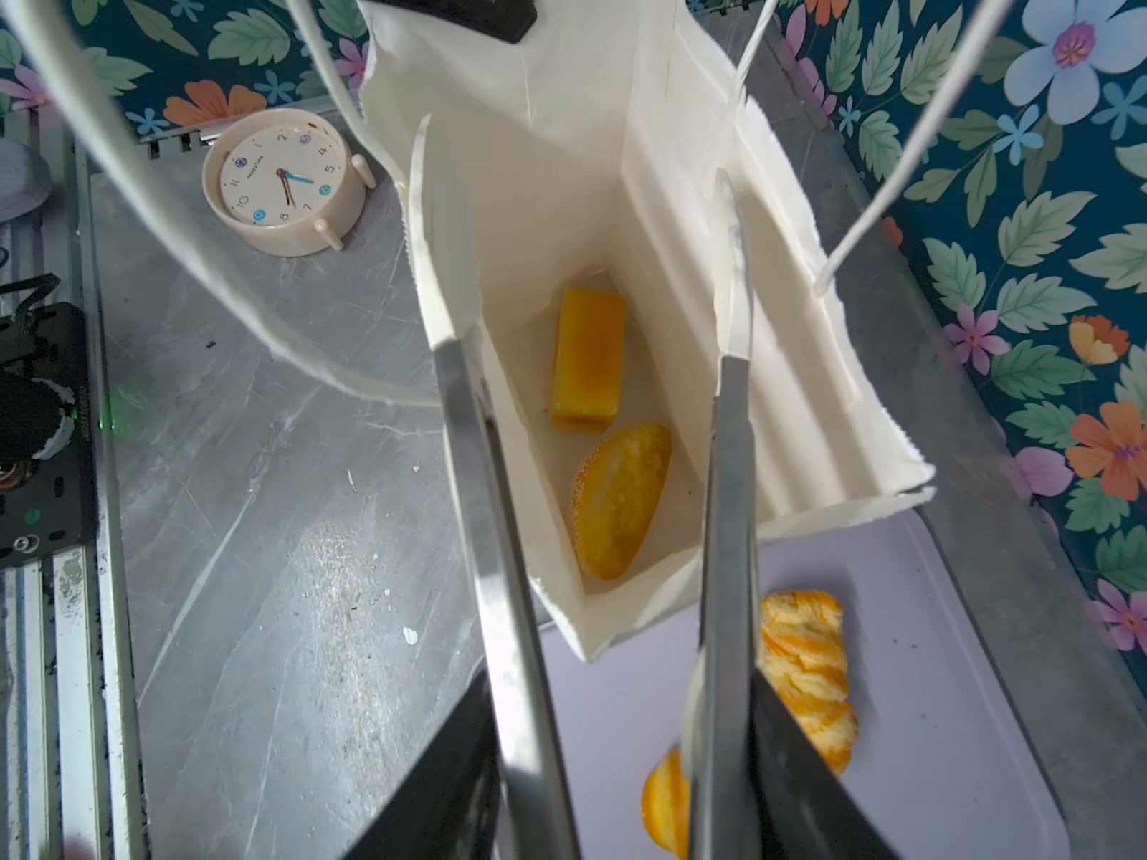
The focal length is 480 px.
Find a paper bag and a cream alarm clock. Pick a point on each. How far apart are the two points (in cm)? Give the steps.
Paper bag: at (594, 120), depth ≈ 25.1 cm
Cream alarm clock: at (284, 177), depth ≈ 43.0 cm
Difference in the image plane ≈ 29.1 cm
Depth difference = 43.0 − 25.1 = 17.9 cm
Total distance = √(difference in the image plane² + depth difference²) = √(29.1² + 17.9²) = 34.2 cm
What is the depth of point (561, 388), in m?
0.343
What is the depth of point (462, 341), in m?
0.104
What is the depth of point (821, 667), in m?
0.331
